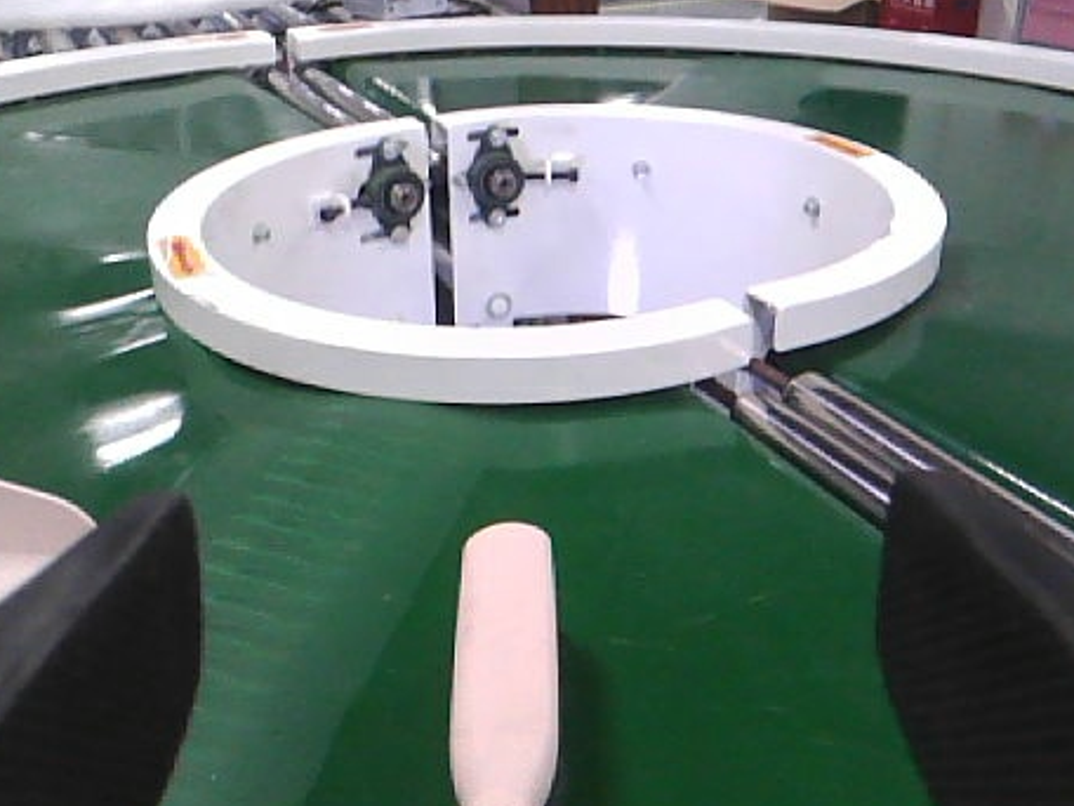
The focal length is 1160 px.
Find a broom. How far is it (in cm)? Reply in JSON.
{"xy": [502, 668], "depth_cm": 42.2}
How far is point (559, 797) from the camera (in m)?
0.436
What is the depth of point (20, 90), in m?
1.413
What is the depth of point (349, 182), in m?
1.137
